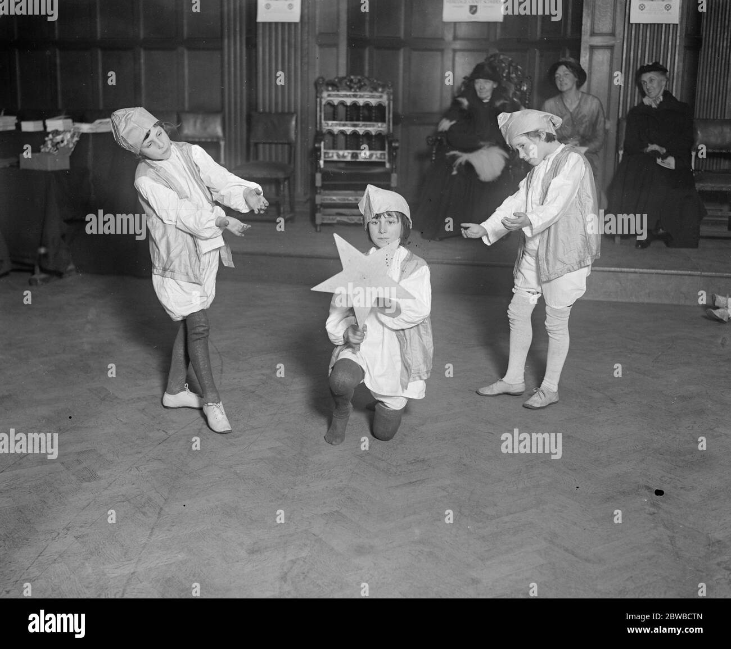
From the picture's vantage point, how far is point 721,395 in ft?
13.0

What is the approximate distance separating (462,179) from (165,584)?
460 centimetres

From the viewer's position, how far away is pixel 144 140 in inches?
127

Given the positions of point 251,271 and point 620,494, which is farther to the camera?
point 251,271

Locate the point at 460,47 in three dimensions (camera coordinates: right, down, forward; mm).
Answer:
(797, -2333, 7410)

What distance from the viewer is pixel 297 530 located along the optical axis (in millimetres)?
2715

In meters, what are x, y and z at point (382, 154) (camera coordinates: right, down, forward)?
(0.13, -1.34, 6.91)

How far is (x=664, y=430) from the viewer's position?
3572 millimetres

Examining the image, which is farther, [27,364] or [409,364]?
[27,364]

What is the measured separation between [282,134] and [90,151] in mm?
1591

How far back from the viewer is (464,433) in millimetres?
3529

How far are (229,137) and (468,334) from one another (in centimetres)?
363

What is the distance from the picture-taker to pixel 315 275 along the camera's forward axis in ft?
19.5

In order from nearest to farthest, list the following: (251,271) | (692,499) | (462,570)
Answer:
(462,570) < (692,499) < (251,271)

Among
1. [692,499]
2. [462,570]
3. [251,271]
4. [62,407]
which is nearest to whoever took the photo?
[462,570]

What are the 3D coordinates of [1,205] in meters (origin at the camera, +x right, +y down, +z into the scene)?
(-2.52, -0.83, 6.09)

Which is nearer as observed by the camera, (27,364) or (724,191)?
(27,364)

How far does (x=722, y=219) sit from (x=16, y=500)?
586cm

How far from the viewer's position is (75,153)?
21.2 ft

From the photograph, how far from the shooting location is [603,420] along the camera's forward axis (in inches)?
145

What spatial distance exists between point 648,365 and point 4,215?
4.38 m

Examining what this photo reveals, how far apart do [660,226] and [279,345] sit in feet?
10.5

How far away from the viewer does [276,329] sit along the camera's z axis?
4945 millimetres
